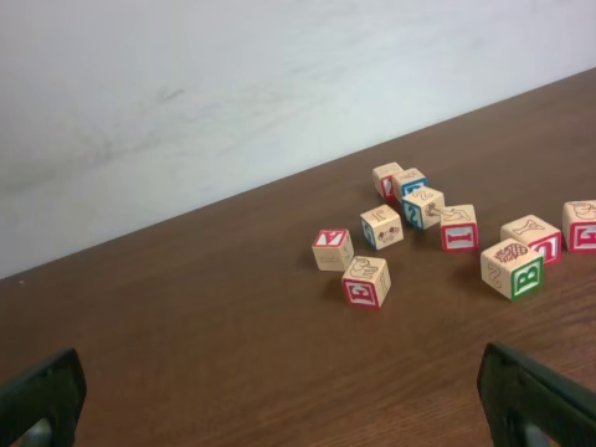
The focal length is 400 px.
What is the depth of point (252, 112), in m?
0.59
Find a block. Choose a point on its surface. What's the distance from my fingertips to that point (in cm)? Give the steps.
Where the fingertips would meet: pixel (280, 367), depth ≈ 9.5 cm
Block: pixel (590, 224), depth ≈ 31.3 cm
Ahead = object depth - fingertip depth = 31.3 - 9.5 = 21.8 cm
Right of the fingertips ≈ 24.1 cm
Down from the fingertips ≈ -3.4 cm
Distance = √(ahead² + right² + down²) = √(21.8² + 24.1² + (-3.4)²) = 32.7 cm
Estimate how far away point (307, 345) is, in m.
0.33
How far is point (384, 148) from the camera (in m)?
0.62
